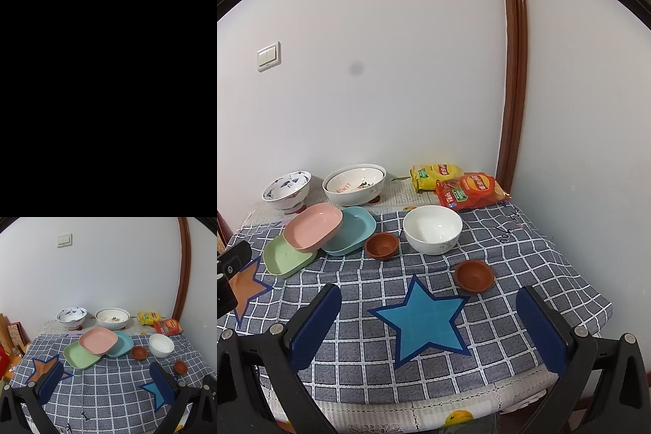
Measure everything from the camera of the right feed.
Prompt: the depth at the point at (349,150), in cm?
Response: 62.5 cm

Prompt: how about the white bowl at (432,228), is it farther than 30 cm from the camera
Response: Yes

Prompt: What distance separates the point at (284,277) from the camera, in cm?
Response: 33.4 cm

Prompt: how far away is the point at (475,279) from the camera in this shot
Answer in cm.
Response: 37.3 cm

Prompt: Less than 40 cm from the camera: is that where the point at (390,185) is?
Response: No

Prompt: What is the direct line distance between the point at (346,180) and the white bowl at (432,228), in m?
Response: 0.363 m

